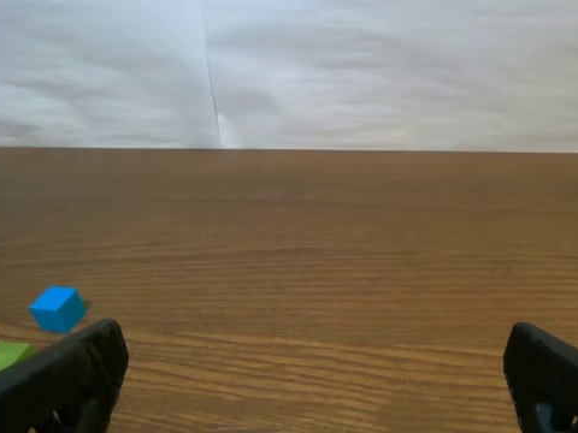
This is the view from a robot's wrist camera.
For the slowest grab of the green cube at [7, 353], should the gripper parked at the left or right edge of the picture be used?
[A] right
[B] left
A

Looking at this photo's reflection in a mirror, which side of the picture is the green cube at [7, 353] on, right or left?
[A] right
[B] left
A

